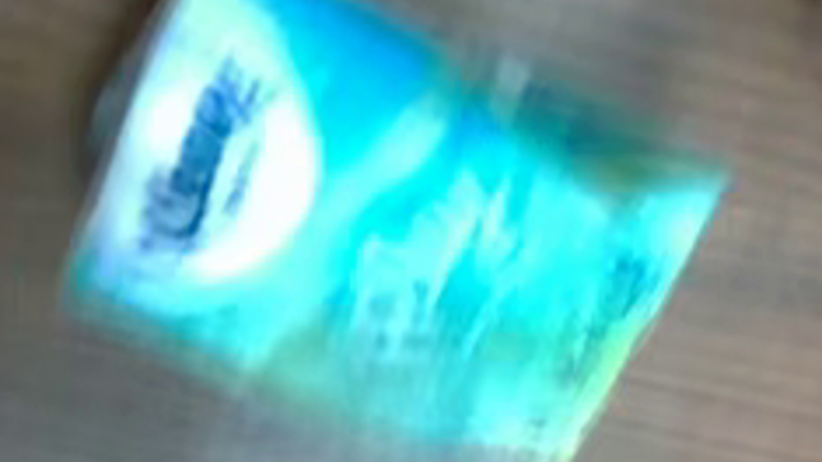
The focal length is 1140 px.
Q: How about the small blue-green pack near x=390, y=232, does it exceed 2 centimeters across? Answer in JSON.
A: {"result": true}
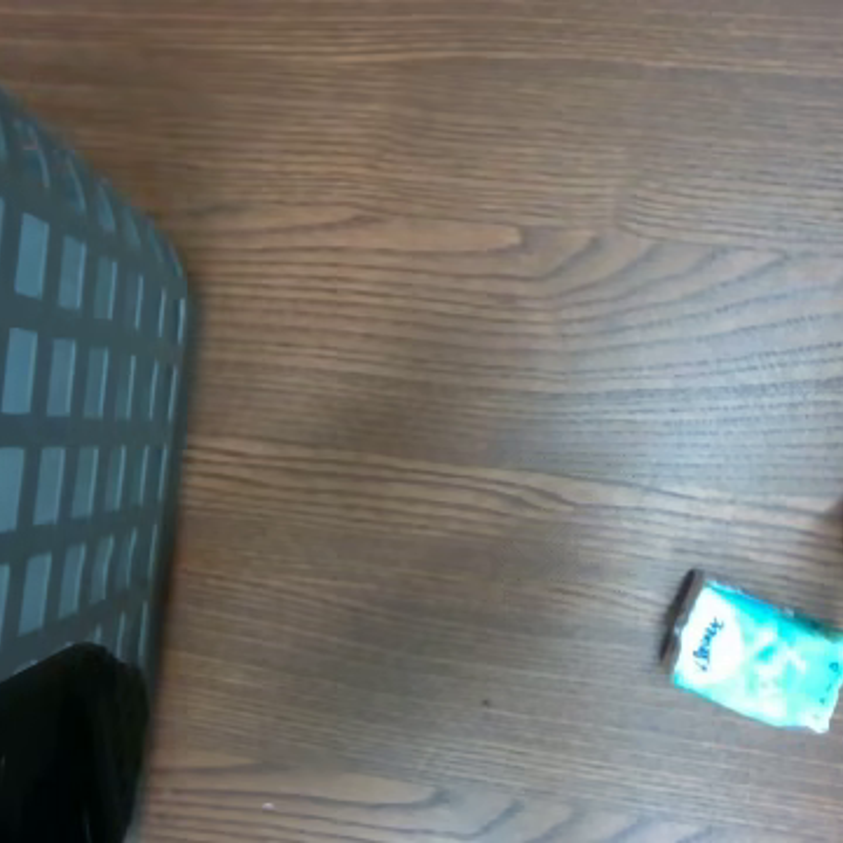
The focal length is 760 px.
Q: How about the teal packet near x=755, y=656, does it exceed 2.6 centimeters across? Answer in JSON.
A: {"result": true}
